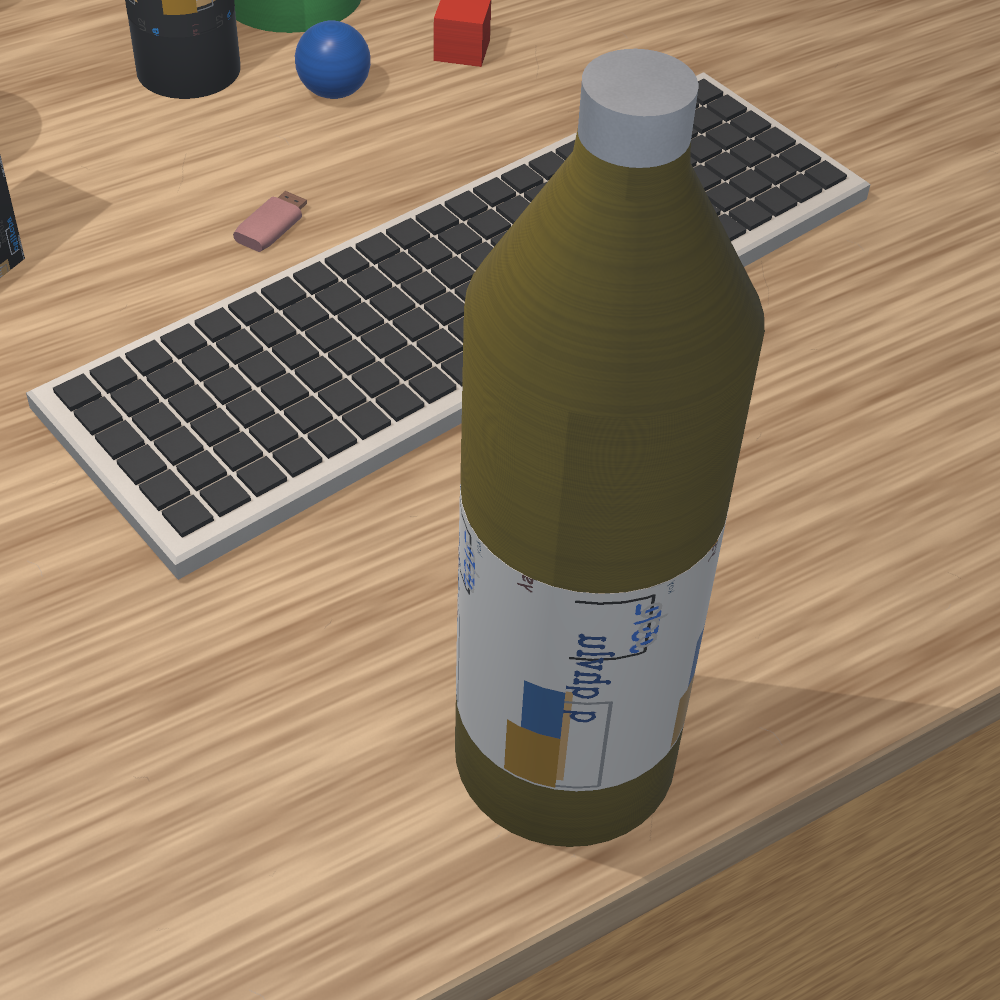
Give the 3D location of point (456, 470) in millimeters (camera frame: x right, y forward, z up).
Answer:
(-20, 753, 14)

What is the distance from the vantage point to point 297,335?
78.5cm

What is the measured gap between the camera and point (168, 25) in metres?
0.90

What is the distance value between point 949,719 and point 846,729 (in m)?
0.04

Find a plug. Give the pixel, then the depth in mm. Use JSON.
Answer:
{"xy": [270, 221], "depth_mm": 854}

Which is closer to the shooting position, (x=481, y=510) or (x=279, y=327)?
(x=481, y=510)

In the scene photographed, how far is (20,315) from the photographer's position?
81.3 cm

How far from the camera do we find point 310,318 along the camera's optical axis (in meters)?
0.79

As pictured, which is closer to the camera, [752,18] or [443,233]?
[443,233]

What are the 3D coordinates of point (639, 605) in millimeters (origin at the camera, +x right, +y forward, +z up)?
(44, 518, -33)

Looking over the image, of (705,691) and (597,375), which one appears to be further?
(705,691)

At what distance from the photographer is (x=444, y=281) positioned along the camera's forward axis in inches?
32.11

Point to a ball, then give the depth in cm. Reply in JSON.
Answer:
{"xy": [332, 59], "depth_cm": 90.9}

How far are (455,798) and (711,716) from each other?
0.363 feet

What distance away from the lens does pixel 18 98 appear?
3.059 ft

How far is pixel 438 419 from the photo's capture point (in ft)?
2.48

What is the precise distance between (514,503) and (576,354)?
0.06 m

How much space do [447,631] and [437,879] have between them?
0.12 meters

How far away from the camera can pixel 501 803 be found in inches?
24.35
